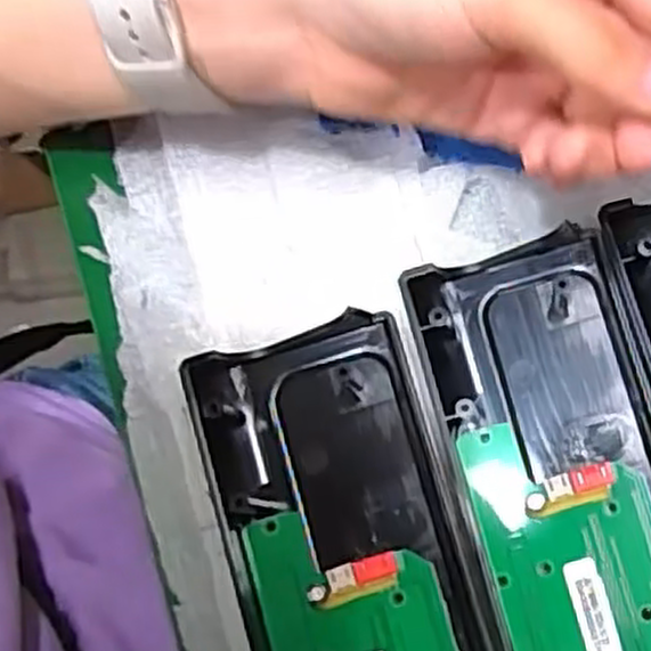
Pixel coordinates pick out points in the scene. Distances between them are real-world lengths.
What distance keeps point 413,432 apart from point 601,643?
0.291 ft

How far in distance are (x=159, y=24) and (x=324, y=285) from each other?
9.4 cm

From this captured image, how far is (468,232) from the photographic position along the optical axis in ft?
1.007

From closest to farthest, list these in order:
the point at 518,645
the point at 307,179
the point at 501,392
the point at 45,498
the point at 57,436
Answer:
the point at 518,645 < the point at 501,392 < the point at 307,179 < the point at 45,498 < the point at 57,436

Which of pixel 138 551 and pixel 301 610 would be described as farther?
pixel 138 551

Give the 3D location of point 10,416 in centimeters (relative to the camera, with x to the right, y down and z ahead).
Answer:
(-14.3, 4.5, 45.1)

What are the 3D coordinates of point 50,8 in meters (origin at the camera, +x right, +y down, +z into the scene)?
(-0.073, -0.087, 0.276)

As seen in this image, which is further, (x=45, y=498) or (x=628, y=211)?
(x=45, y=498)

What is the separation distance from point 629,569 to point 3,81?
242 millimetres

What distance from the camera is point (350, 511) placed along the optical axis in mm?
284

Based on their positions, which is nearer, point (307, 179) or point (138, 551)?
point (307, 179)

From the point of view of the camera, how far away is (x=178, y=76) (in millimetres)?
275

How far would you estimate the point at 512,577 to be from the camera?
0.870 feet

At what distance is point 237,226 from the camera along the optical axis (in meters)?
0.324

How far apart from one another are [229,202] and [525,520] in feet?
0.494

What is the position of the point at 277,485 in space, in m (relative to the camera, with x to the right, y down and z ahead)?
(-0.014, 0.052, 0.293)

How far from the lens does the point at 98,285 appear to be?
33.2 centimetres

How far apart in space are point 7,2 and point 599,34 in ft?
0.556

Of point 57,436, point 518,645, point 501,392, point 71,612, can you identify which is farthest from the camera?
point 57,436

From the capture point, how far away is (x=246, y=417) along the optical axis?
0.972 ft

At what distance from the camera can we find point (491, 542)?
269 millimetres

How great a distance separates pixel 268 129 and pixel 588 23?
0.139m

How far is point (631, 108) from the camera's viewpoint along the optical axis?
0.733 feet
